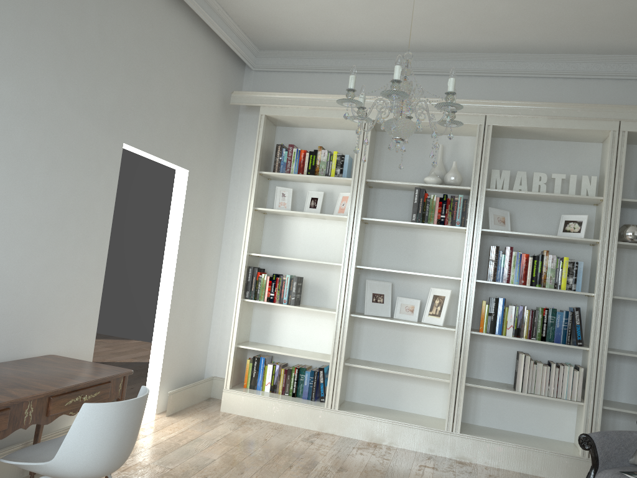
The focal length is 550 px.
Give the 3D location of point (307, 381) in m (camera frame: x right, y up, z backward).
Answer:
(-0.09, -1.22, -4.75)

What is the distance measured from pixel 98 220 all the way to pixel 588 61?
4.02 meters

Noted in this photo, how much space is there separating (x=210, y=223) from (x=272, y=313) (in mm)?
1008

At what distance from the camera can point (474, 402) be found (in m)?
4.61

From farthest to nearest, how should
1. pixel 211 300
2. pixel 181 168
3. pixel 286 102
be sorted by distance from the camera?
pixel 211 300, pixel 286 102, pixel 181 168

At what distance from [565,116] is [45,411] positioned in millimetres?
3974

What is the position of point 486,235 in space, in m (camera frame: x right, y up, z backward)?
(1.43, 0.03, -4.70)

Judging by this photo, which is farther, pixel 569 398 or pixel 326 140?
pixel 326 140

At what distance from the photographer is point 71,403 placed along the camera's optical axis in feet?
8.26

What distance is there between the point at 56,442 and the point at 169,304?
6.76ft

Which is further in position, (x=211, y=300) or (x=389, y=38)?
(x=211, y=300)

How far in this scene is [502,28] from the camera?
4.27 metres

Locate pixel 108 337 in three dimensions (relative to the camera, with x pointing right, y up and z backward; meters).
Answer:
(-3.00, -1.40, -7.89)

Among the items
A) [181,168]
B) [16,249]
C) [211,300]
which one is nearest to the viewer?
[16,249]

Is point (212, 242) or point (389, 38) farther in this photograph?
point (212, 242)

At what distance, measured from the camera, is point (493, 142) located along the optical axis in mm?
4749

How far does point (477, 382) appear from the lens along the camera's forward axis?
4436 millimetres

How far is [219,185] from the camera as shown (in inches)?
202

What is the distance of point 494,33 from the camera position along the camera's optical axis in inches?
172

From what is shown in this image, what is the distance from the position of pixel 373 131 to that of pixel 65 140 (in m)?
2.61

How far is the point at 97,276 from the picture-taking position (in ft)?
11.7

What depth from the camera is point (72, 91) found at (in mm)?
3192

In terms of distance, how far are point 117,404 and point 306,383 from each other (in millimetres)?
2746
